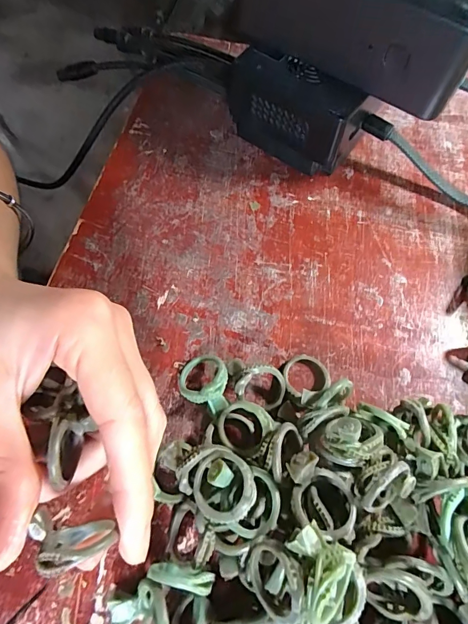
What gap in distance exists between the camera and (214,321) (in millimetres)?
199

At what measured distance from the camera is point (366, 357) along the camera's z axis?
7.59 inches

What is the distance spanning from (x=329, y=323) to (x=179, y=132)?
0.526ft

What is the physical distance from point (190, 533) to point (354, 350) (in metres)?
0.111

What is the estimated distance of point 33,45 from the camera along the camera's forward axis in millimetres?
1676

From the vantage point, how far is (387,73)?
180mm

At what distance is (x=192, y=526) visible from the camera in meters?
0.164

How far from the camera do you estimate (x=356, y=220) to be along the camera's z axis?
22.4 centimetres

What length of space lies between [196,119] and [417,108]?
0.141 metres

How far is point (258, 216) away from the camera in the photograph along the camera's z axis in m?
0.223

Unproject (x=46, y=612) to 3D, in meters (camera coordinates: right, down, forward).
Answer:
(-0.070, 0.112, 0.153)

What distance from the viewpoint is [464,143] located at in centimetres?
25.0

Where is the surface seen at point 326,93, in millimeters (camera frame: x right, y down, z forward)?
(51, -120, 198)

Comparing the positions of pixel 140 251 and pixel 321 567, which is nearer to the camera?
pixel 321 567

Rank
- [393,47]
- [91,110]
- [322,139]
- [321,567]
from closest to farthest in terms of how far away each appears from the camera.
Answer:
[321,567] → [393,47] → [322,139] → [91,110]

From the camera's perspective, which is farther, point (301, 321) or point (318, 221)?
point (318, 221)

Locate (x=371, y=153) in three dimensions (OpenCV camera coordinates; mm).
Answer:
(93, -107, 246)

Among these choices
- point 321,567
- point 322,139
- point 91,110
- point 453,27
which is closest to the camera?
point 321,567

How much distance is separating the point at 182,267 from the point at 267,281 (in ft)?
0.158

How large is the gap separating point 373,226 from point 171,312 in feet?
0.427

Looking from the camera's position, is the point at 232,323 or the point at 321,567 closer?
the point at 321,567

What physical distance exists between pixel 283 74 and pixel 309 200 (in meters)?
0.073

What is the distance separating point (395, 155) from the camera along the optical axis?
24.5 centimetres
